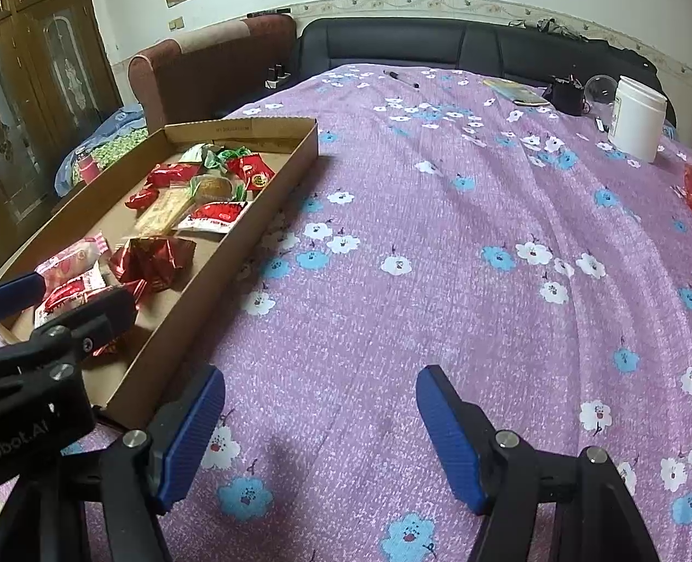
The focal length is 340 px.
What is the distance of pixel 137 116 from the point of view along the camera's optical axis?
1915 millimetres

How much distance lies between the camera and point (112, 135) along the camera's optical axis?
1766 mm

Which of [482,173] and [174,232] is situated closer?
[174,232]

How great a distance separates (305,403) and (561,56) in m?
1.605

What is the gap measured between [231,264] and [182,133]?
0.820 ft

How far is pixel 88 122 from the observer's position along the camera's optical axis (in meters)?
2.135

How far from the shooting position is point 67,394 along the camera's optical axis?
5.7 centimetres

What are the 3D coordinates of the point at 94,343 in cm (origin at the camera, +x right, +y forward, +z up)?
(-8.7, 9.2, -2.2)

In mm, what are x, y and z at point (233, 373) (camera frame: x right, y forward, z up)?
(-57, 161, -48)

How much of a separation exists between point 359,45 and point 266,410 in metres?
1.642

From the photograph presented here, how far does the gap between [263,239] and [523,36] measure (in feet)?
5.003

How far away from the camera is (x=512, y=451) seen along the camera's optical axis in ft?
0.227

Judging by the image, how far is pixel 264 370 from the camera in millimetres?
162

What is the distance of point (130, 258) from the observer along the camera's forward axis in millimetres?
177

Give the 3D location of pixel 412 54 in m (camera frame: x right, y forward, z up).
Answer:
(0.318, 1.235, 1.006)

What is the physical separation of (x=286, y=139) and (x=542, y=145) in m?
0.288

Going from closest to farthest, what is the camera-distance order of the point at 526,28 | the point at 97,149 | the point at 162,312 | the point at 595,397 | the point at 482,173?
the point at 595,397
the point at 162,312
the point at 482,173
the point at 526,28
the point at 97,149

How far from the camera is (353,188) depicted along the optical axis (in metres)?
0.275

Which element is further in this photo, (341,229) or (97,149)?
(97,149)

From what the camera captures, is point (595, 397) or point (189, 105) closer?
point (595, 397)

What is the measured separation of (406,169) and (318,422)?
229 mm

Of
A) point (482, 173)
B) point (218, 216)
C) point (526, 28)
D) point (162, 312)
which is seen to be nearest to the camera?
point (162, 312)

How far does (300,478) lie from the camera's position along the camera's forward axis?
0.123 meters
